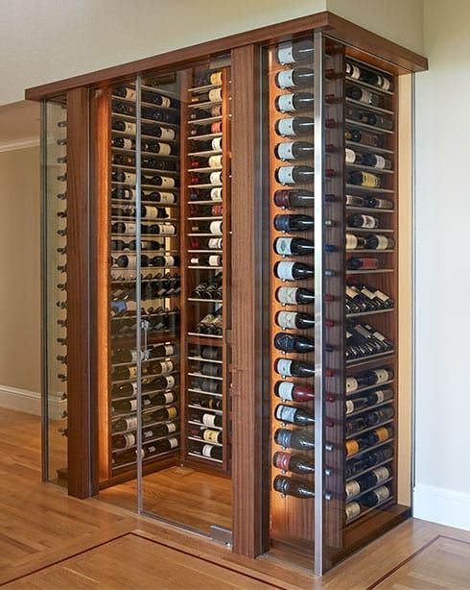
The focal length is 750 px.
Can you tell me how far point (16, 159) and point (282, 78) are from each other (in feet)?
13.9

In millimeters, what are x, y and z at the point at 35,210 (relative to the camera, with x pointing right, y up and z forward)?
(-1859, 784, 6977)

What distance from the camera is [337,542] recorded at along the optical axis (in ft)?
11.9

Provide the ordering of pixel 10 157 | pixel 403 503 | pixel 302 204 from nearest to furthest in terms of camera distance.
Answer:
pixel 302 204, pixel 403 503, pixel 10 157

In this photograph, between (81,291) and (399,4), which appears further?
(81,291)

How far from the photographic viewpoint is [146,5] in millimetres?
4105

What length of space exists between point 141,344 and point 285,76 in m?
1.69

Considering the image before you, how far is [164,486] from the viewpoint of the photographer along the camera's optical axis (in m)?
4.18

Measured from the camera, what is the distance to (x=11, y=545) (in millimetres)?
3861

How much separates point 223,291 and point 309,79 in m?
1.13

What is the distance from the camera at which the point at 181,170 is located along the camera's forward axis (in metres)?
4.01

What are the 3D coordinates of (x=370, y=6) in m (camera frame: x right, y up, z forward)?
(0.65, 1.38, 3.58)

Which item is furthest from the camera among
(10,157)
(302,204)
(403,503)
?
(10,157)

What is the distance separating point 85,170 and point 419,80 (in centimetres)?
201

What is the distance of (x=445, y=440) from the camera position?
407 cm

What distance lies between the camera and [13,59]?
496 centimetres

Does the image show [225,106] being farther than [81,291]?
No

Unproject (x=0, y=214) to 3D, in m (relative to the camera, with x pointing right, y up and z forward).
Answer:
(-2.33, 0.79, 7.41)

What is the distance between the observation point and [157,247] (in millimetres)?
4148

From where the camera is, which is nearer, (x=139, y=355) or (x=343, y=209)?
(x=343, y=209)

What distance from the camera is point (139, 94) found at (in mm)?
4211

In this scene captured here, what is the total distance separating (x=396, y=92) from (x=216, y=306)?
1.51 m

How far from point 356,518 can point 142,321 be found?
1.58 metres
